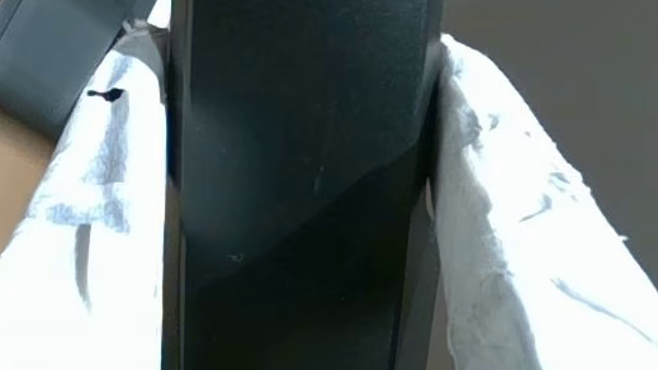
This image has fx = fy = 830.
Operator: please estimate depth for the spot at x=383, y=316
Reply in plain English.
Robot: The camera depth at the spot at x=383, y=316 is 10.2 cm.
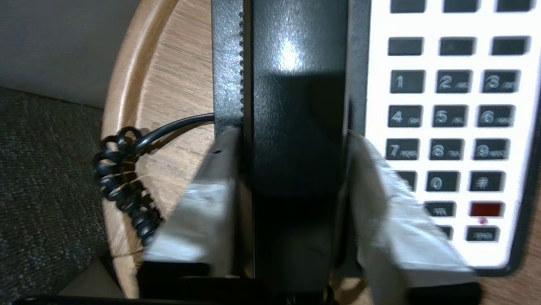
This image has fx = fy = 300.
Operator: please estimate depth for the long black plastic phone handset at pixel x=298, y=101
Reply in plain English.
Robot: The camera depth at the long black plastic phone handset at pixel x=298, y=101 is 8.4 cm.
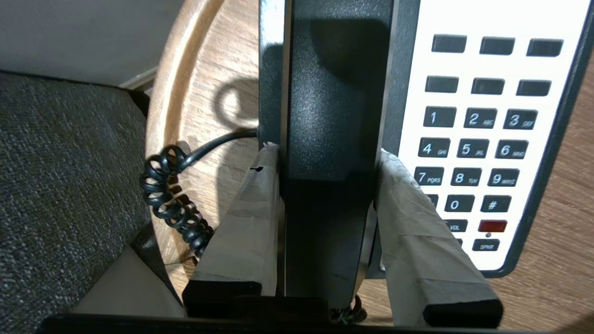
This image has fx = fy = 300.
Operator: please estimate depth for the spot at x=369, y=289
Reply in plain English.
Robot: The camera depth at the spot at x=369, y=289 is 21.8 cm.
